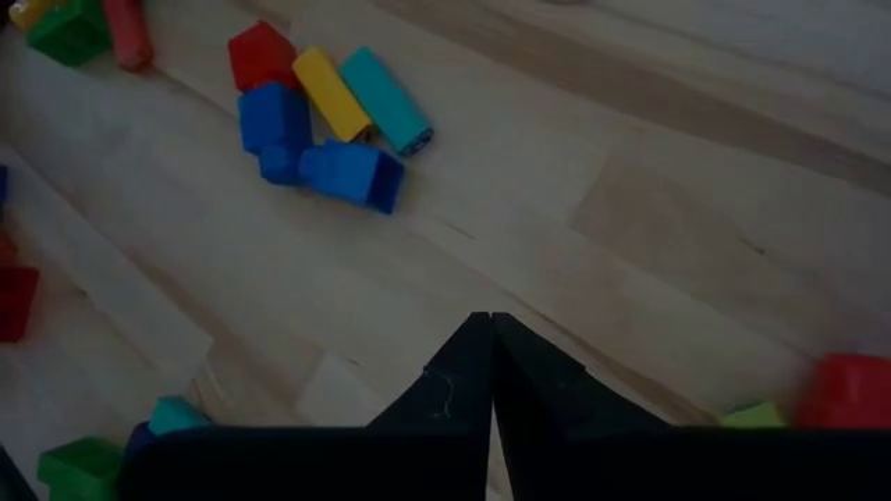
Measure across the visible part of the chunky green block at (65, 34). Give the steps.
True span ~ 6.4 cm
Endpoints: (30, 44), (106, 24)
Span in the image = sqrt((106 - 30)**2 + (44 - 24)**2) = 79 px
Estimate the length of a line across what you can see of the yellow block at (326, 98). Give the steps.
True span ~ 2.2 cm
Endpoints: (316, 105), (345, 86)
Span in the image = sqrt((345 - 316)**2 + (105 - 86)**2) = 35 px
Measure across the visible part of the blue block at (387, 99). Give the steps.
True span ~ 2.5 cm
Endpoints: (369, 114), (402, 89)
Span in the image = sqrt((402 - 369)**2 + (114 - 89)**2) = 41 px
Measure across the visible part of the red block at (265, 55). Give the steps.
True span ~ 4.2 cm
Endpoints: (230, 60), (296, 52)
Span in the image = sqrt((296 - 230)**2 + (60 - 52)**2) = 66 px
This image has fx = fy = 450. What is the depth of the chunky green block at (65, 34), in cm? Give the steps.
Distance from the camera = focal length * true span / span in the image = 450 * 6.4 / 79 = 36.5 cm
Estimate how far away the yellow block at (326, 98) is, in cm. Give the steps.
Distance from the camera = focal length * true span / span in the image = 450 * 2.2 / 35 = 28.3 cm
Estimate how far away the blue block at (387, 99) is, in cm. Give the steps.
Distance from the camera = focal length * true span / span in the image = 450 * 2.5 / 41 = 27.4 cm
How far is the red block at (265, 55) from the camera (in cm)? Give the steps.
Distance from the camera = focal length * true span / span in the image = 450 * 4.2 / 66 = 28.6 cm
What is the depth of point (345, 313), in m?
0.279
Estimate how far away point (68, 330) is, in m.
0.362
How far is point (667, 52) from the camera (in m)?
0.234
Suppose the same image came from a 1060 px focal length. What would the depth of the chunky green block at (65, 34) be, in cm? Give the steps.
Distance from the camera = focal length * true span / span in the image = 1060 * 6.4 / 79 = 85.9 cm
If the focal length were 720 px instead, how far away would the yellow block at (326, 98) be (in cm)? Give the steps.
Distance from the camera = focal length * true span / span in the image = 720 * 2.2 / 35 = 45.3 cm
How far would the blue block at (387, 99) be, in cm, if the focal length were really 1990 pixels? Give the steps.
Distance from the camera = focal length * true span / span in the image = 1990 * 2.5 / 41 = 121.3 cm
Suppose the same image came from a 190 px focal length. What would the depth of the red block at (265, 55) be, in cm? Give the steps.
Distance from the camera = focal length * true span / span in the image = 190 * 4.2 / 66 = 12.1 cm
